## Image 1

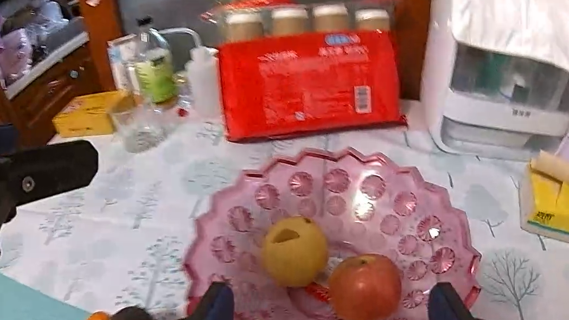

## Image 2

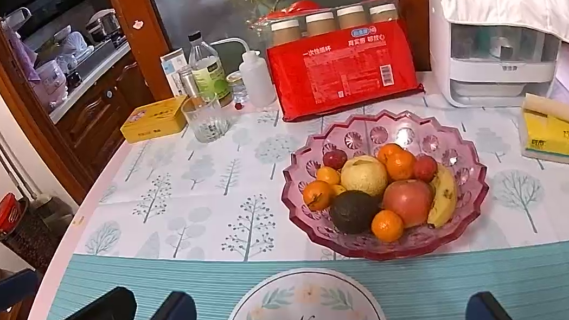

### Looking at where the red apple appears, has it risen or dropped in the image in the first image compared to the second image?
dropped

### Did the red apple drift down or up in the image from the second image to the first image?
down

